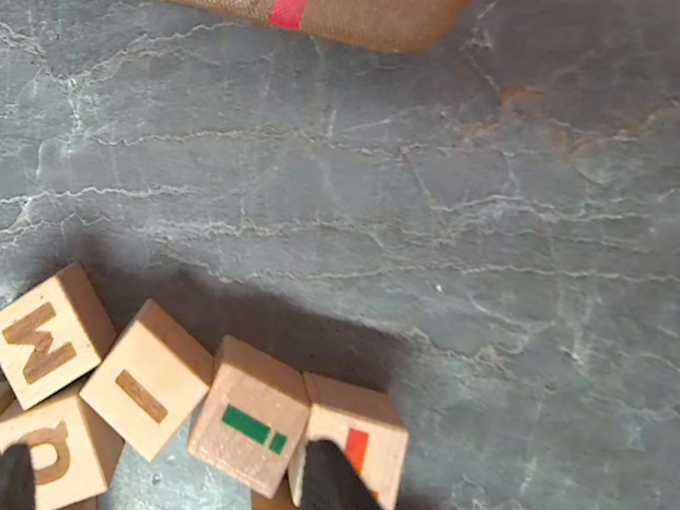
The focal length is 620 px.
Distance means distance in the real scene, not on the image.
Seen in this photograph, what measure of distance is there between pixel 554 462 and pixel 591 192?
0.085m

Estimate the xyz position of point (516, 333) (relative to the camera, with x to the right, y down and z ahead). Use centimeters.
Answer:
(5.5, 2.2, 24.5)

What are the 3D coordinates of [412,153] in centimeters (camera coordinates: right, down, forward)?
(2.3, -3.4, 23.1)

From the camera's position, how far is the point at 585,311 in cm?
24.7

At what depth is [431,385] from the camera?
24.2 cm

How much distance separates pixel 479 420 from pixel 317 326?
6.1 centimetres

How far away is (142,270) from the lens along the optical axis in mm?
221

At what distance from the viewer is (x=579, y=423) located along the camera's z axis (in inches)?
9.90

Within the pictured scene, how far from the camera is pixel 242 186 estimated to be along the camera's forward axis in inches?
8.79

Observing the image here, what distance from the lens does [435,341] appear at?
241 mm

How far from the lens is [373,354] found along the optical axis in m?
0.238

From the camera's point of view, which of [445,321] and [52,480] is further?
[445,321]

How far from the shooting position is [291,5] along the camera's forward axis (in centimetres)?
18.8

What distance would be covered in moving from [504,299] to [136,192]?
13.2 centimetres

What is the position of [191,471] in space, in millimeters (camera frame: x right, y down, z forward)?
(-54, 71, 233)

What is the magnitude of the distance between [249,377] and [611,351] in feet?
0.407

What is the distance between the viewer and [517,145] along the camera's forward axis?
23.7 cm

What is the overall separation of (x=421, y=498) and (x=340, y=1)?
0.523 feet

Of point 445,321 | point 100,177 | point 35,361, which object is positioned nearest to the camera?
point 35,361

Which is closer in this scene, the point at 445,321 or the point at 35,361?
the point at 35,361

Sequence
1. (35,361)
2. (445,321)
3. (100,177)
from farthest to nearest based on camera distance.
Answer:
(445,321) > (100,177) > (35,361)

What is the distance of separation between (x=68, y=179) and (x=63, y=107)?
2.5cm

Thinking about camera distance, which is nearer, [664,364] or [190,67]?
[190,67]
